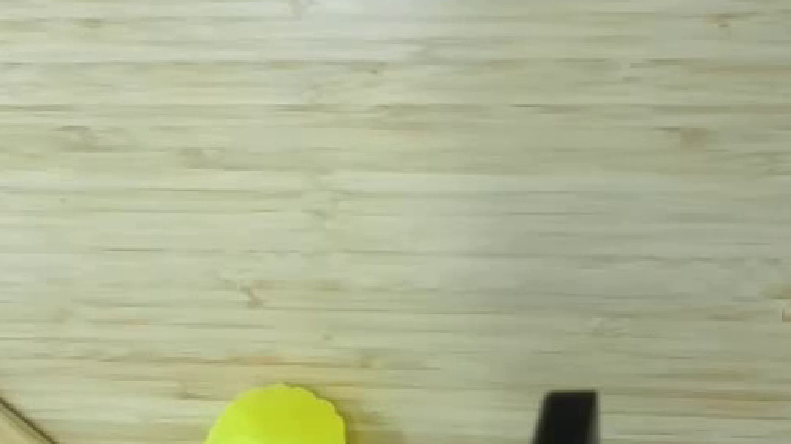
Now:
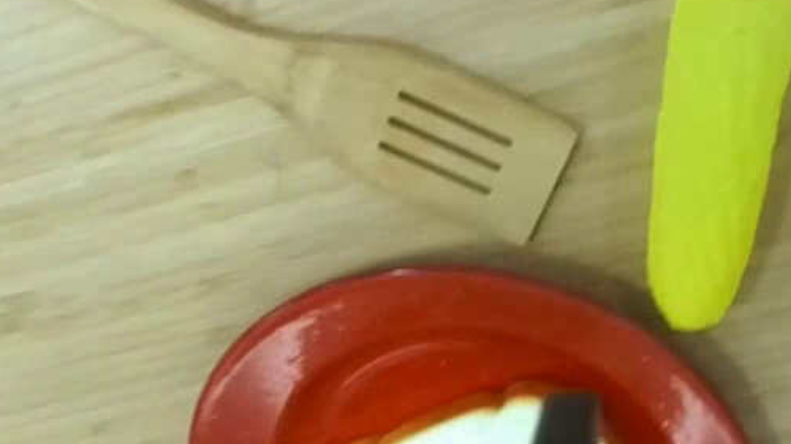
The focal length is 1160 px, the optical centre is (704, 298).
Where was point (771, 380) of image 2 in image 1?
out of view
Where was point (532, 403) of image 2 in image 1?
out of view
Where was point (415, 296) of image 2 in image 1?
out of view
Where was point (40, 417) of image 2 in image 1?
out of view
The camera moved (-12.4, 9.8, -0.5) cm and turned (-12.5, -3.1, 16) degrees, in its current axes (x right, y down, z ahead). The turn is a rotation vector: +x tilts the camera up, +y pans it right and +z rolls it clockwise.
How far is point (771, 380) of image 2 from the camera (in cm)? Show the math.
Same point in image 1: out of view, so can't triangulate
Depth ≈ 51.0 cm
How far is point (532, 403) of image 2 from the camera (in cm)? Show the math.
Same point in image 1: out of view, so can't triangulate
Depth ≈ 48.8 cm
